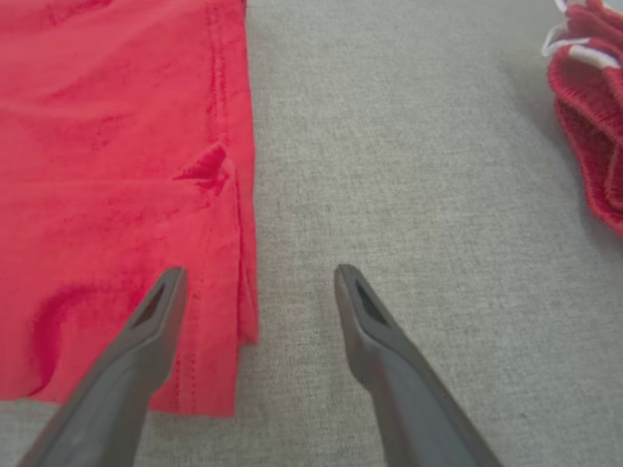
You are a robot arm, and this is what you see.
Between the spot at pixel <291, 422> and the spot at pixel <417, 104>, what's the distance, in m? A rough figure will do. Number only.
0.17
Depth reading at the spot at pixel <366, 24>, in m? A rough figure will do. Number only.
0.25
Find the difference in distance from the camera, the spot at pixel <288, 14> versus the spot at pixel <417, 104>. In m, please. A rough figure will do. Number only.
0.04
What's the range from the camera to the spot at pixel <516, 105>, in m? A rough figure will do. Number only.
0.22
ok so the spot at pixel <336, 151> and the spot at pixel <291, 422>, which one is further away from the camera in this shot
spot at pixel <336, 151>
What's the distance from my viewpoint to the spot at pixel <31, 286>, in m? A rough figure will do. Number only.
0.12
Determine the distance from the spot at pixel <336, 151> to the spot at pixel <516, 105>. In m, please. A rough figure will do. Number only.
0.11
